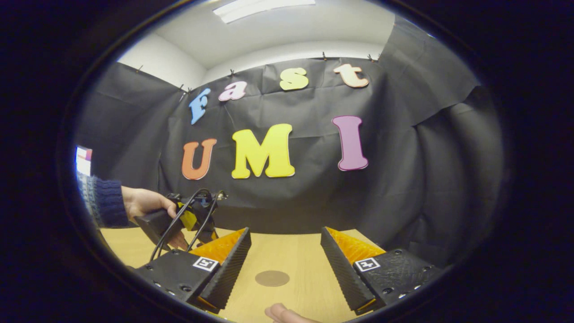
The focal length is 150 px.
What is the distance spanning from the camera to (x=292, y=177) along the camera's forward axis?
0.721 metres

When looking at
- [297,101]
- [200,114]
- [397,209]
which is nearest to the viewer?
[397,209]

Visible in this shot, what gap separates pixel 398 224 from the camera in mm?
533

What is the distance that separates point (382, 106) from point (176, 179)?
148.8cm

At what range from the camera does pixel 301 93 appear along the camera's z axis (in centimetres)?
81.2

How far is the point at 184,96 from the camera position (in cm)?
105.4

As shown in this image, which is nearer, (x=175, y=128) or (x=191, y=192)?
(x=191, y=192)

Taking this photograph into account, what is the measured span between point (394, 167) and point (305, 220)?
1.831ft

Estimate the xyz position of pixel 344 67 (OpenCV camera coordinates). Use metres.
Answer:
(0.396, -0.772, 0.725)

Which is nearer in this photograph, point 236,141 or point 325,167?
point 325,167

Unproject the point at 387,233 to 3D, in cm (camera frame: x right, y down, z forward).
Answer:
(53.8, 42.0, 55.2)

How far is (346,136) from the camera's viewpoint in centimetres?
64.9

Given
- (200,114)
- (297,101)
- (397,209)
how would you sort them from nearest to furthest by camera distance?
(397,209) → (297,101) → (200,114)

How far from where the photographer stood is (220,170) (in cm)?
81.5

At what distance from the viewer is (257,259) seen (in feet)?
1.343

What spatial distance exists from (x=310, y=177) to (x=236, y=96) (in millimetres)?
848

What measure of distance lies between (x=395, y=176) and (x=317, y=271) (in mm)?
603

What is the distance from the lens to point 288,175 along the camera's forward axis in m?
0.726

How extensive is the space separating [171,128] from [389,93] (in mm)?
1735

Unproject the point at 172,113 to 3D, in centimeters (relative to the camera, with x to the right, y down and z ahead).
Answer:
(-114.0, -58.0, 98.9)

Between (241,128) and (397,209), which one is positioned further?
(241,128)

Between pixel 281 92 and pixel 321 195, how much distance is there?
0.771m

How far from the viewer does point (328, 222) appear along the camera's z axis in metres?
0.679
